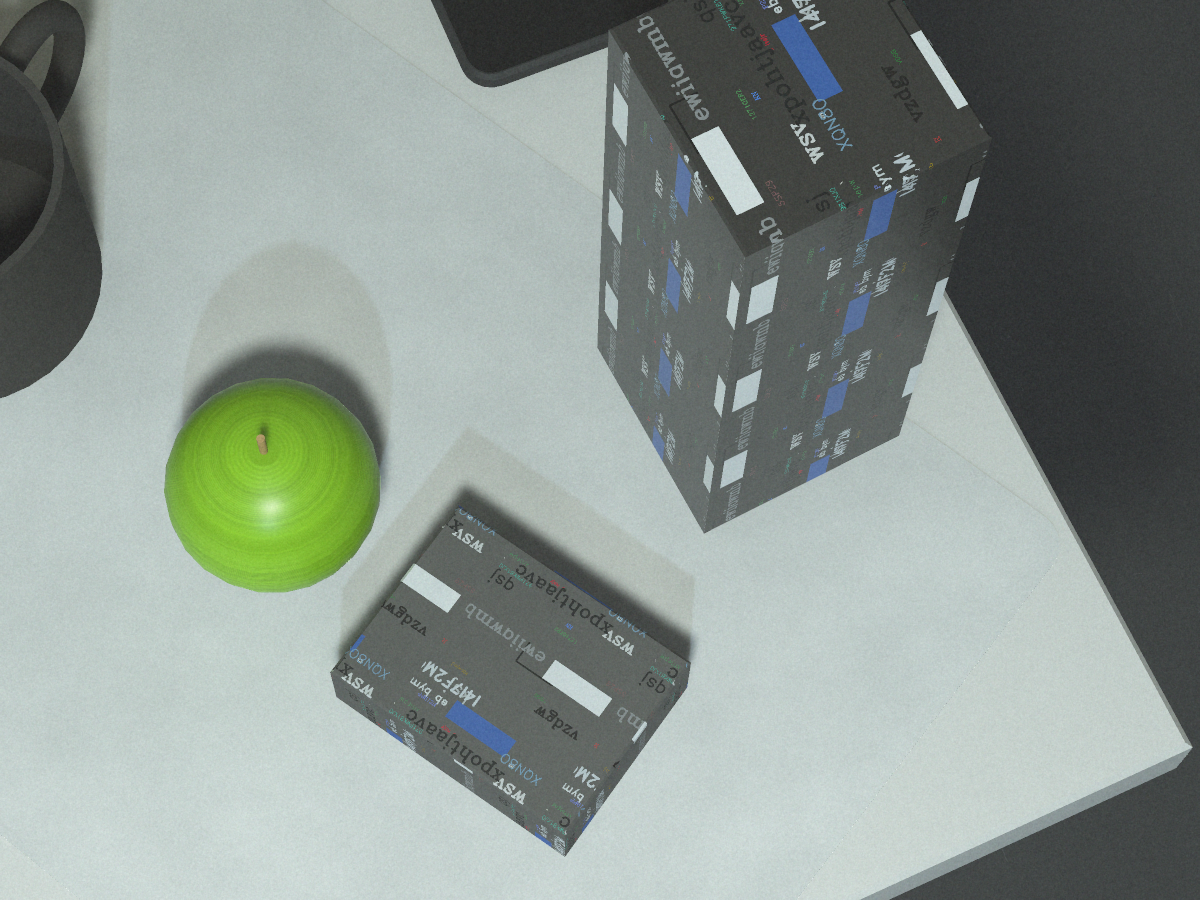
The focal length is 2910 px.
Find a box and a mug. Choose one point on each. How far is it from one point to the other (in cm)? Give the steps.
Box: pixel (511, 679), depth ≈ 85.8 cm
Mug: pixel (65, 232), depth ≈ 87.3 cm
Difference across the image ≈ 18.9 cm
Depth difference = 87.3 - 85.8 = 1.5 cm
Straight-line distance = √(difference across the image² + depth difference²) = √(18.9² + 1.5²) = 19.0 cm
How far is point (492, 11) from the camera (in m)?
0.96
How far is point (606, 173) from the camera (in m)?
0.81
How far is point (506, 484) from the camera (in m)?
0.91
